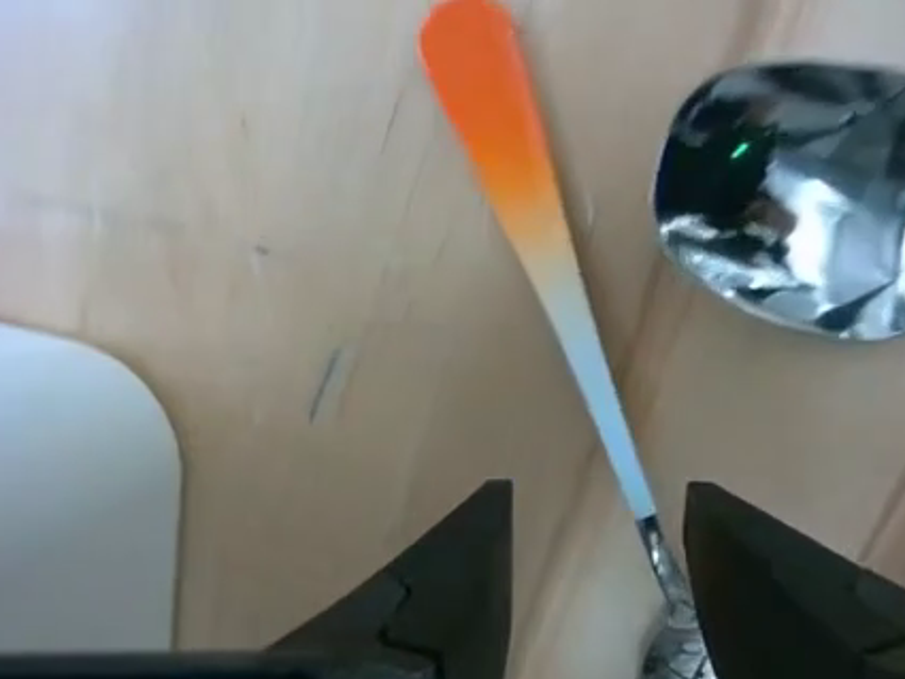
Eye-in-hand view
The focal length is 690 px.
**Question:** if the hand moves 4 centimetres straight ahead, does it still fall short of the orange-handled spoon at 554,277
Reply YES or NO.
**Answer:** NO

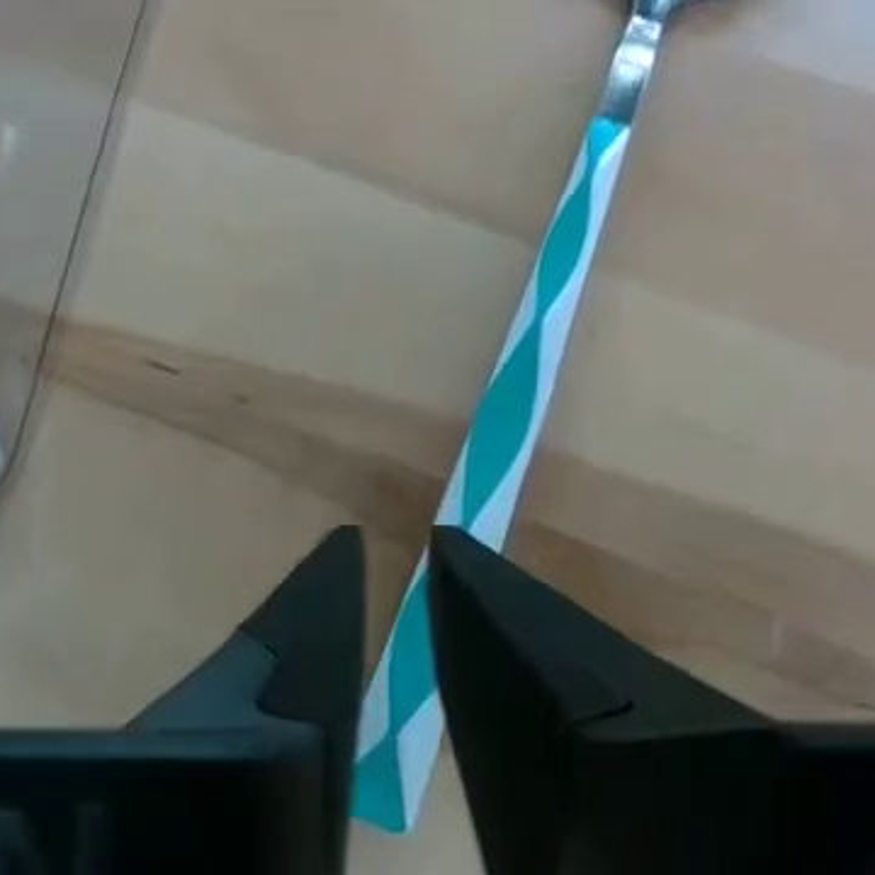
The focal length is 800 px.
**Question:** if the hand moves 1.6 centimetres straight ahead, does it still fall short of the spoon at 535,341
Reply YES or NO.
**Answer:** YES

